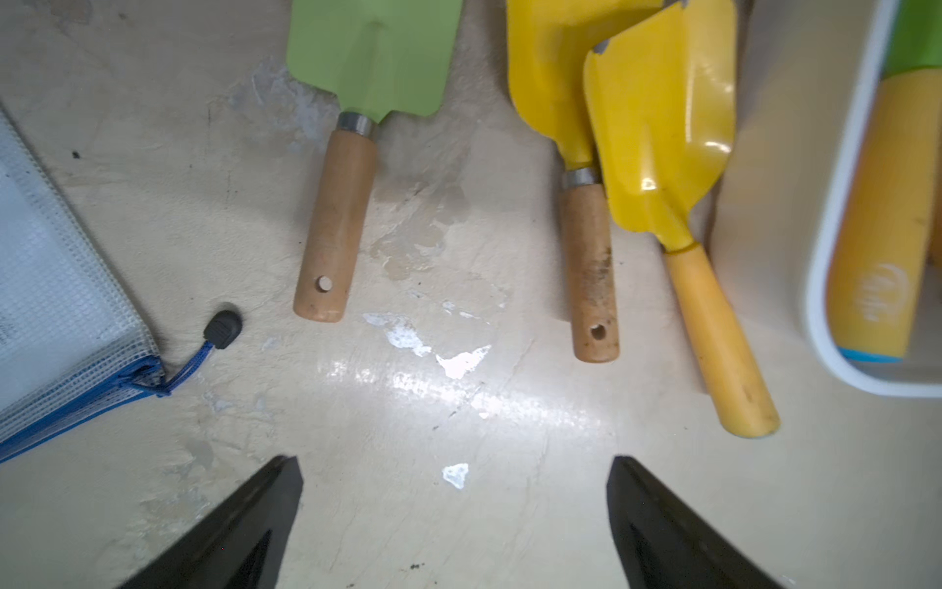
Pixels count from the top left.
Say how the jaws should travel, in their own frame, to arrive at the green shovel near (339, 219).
4.9 cm left, then 4.8 cm up, then 7.4 cm forward
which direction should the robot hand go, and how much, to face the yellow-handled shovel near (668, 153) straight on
10.6 cm right, then 6.9 cm up
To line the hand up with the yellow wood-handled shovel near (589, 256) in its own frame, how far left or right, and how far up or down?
6.2 cm right, then 3.1 cm up
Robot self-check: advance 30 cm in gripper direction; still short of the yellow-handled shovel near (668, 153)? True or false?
false
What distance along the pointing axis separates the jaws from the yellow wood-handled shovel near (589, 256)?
approx. 7.9 cm
